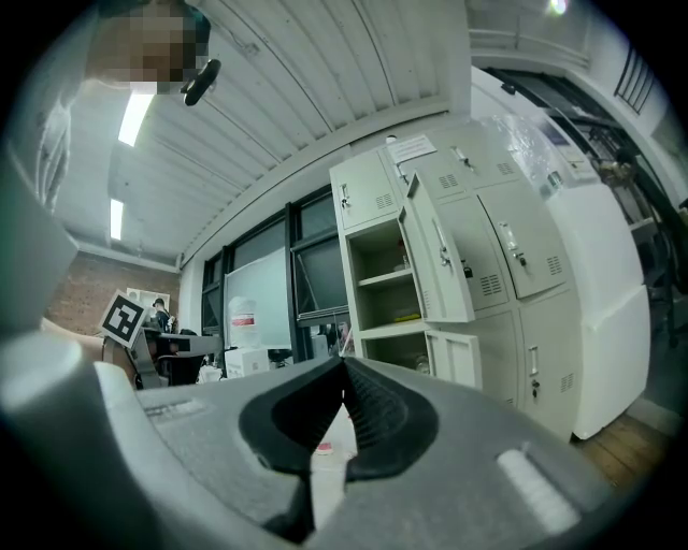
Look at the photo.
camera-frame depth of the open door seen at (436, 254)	40.2 cm
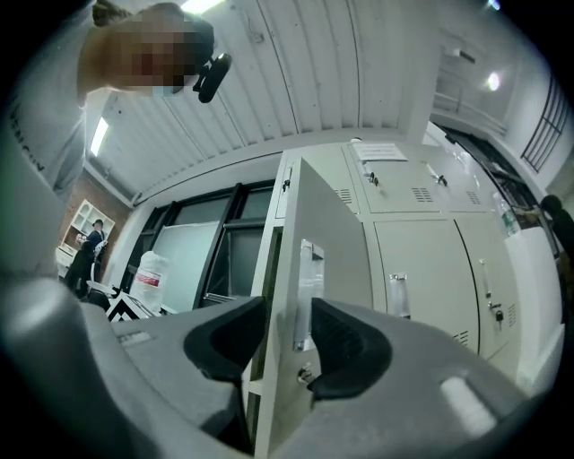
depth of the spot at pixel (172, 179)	208.9 cm
